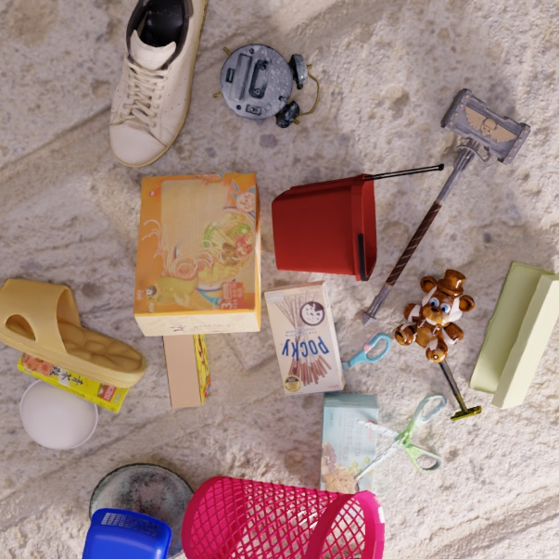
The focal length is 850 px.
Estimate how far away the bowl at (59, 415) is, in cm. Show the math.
Edges: (19, 402), (93, 433)
Actual span ≈ 11.0 cm
Apparent span = √((93 − 19)² + (433 − 402)²) = 80 px
Depth = focal length × actual span / apparent span = 850 × 11.0 / 80 = 116.9 cm
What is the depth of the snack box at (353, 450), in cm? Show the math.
Edges: (353, 393), (349, 494)
Actual span ≈ 14.0 cm
Apparent span = √((353 − 349)² + (494 − 393)²) = 101 px
Depth = focal length × actual span / apparent span = 850 × 14.0 / 101 = 117.8 cm
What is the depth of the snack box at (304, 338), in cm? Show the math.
Edges: (293, 284), (315, 393)
Actual span ≈ 14.8 cm
Apparent span = √((315 − 293)² + (393 − 284)²) = 111 px
Depth = focal length × actual span / apparent span = 850 × 14.8 / 111 = 113.3 cm
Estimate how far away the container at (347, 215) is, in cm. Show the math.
Edges: (287, 189), (443, 168)
Actual span ≈ 19.2 cm
Apparent span = √((443 − 287)² + (189 − 168)²) = 157 px
Depth = focal length × actual span / apparent span = 850 × 19.2 / 157 = 103.9 cm
